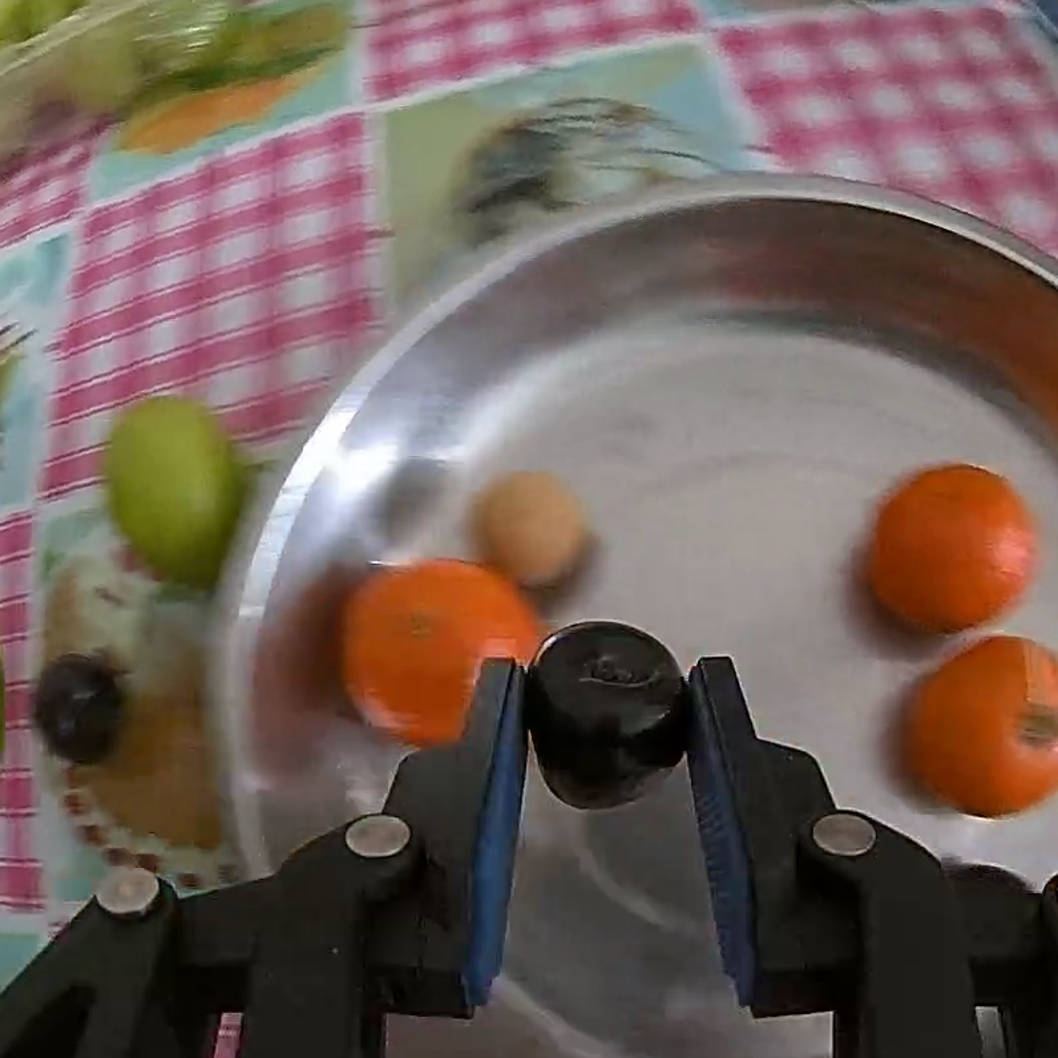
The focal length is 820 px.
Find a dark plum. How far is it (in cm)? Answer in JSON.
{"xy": [608, 714], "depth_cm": 11.0}
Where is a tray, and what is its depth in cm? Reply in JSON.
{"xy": [734, 278], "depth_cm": 19.8}
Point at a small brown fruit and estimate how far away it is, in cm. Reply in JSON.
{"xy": [532, 527], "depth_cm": 17.3}
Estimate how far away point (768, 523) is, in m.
0.188
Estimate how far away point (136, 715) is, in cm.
18.4
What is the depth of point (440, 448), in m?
0.193
